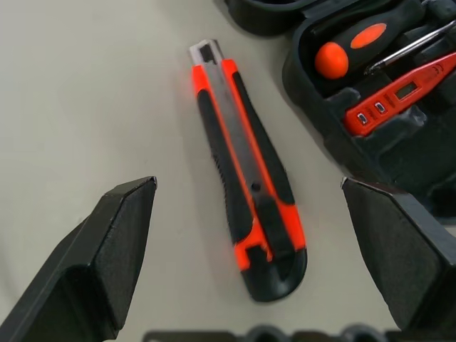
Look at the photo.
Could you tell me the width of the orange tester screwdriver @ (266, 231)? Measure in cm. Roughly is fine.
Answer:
4 cm
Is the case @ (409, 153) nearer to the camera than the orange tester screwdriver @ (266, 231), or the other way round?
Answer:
the orange tester screwdriver
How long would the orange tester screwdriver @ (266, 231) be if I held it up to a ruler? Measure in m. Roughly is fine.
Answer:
0.15 m
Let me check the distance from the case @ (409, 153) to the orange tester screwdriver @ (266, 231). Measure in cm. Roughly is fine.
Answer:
11 cm
